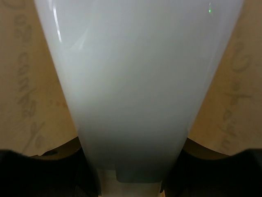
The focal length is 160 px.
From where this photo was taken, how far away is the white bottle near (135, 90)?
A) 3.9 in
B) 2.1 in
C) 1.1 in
B
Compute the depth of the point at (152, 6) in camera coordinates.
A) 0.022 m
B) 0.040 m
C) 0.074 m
B
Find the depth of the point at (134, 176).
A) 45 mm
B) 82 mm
B
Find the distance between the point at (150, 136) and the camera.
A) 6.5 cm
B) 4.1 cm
A
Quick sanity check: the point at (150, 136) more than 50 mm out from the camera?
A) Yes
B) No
A
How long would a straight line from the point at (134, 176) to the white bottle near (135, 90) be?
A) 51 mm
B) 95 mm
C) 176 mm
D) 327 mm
A
